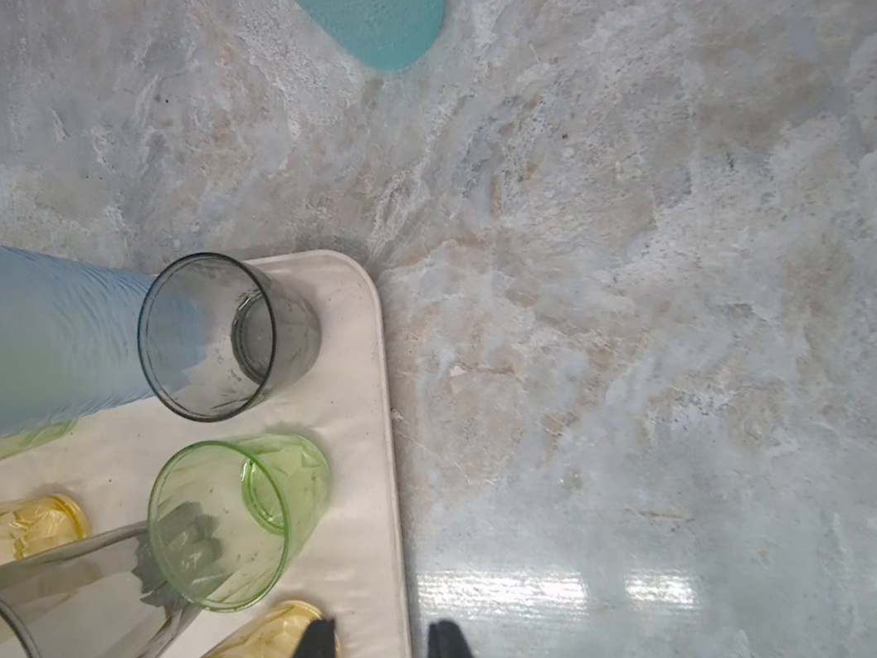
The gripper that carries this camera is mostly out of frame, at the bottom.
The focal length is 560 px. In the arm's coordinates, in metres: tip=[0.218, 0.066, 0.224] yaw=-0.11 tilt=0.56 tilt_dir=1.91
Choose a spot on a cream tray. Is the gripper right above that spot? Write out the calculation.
Cream tray: at (370, 456)
Where the gripper would land: (497, 451)
Error right in the image ~ -0.072 m
Error up in the image ~ -0.006 m
Image right, in the arm's axes = (cos(yaw), sin(yaw)) = (cos(-0.11), sin(-0.11)) = (0.994, -0.110)
Image up, in the arm's axes = (-sin(yaw), cos(yaw)) = (0.110, 0.994)
Move = error right * image right + error up * image up = -0.072 * (0.994, -0.110) + (-0.006) * (0.110, 0.994) = (-0.072, 0.002) m
New position = tip + move = (0.218, 0.066) + (-0.072, 0.002) = (0.146, 0.068) m
Length of the move = sqrt((-0.072)**2 + 0.002**2) = 0.072 m
Lined up (within 0.02 m)? 0.072 >= 0.02, so no
